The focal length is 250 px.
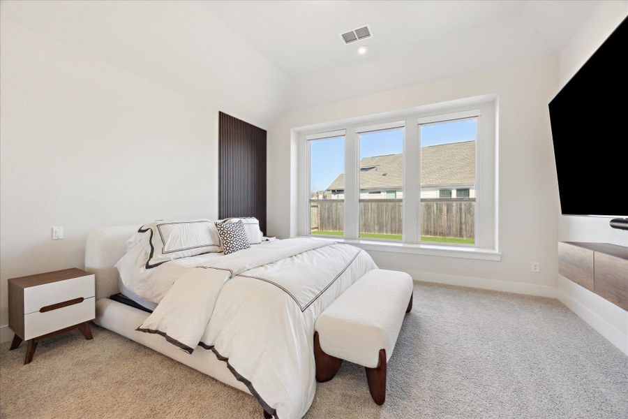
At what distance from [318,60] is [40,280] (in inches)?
146

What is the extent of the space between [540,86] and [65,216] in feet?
16.8

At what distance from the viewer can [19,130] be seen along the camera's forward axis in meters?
1.99

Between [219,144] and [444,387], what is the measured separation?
12.2ft

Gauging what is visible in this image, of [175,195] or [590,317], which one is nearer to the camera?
[590,317]

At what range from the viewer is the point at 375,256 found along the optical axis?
3.89 m

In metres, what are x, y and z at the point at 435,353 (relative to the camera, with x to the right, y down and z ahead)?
(0.88, 1.05, 1.81)

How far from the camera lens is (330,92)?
13.0 feet

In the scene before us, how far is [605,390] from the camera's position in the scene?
145 cm

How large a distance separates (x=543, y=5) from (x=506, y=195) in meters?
1.92

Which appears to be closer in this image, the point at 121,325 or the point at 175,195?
the point at 121,325

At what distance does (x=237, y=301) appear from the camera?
1.44 metres

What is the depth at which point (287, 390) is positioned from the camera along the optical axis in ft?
3.83

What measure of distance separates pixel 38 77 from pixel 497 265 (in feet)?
16.6

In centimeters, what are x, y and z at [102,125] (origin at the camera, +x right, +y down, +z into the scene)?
(-210, -83, 247)

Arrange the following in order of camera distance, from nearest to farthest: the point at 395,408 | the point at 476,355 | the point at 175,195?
the point at 395,408, the point at 476,355, the point at 175,195

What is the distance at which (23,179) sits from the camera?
2.01m

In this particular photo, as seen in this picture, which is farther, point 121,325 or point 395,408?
point 121,325

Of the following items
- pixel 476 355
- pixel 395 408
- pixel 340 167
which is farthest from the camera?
pixel 340 167

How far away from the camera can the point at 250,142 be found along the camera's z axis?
431 centimetres

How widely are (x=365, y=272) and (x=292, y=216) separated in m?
2.31

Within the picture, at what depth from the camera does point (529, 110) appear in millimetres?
2951

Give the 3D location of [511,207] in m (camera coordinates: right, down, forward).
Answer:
(2.42, -0.02, 3.05)
